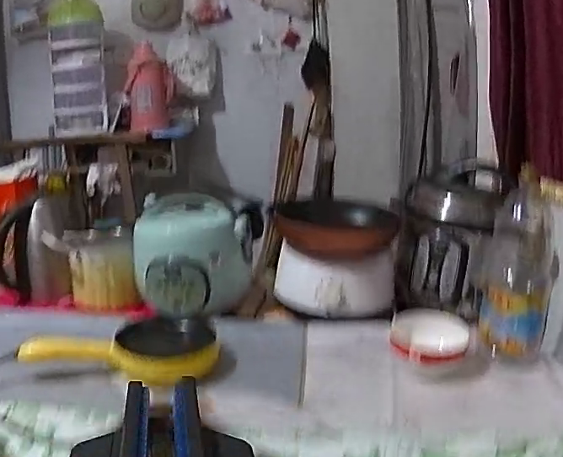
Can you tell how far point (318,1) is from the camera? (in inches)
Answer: ~87.1 in
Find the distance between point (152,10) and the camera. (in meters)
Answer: ~2.204 m
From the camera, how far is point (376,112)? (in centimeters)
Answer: ~222.8 cm
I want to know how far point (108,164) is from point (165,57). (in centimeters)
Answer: ~60.7 cm
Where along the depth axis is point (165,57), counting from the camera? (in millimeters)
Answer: ~2241 mm
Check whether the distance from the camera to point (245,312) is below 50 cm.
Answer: no
